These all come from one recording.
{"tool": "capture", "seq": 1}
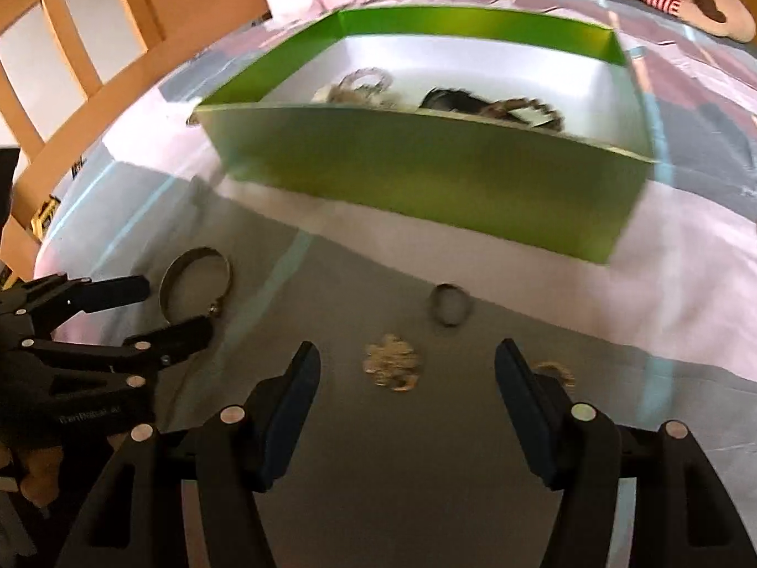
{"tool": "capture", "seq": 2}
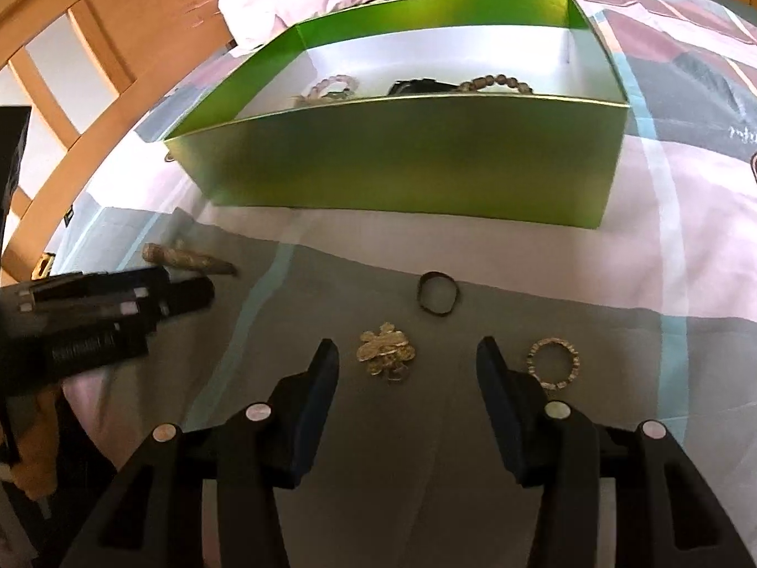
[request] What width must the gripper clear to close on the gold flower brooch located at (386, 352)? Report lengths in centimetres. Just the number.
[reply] 2.6
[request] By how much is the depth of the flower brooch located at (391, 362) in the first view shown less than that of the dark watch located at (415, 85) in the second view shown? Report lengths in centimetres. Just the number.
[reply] 8.2
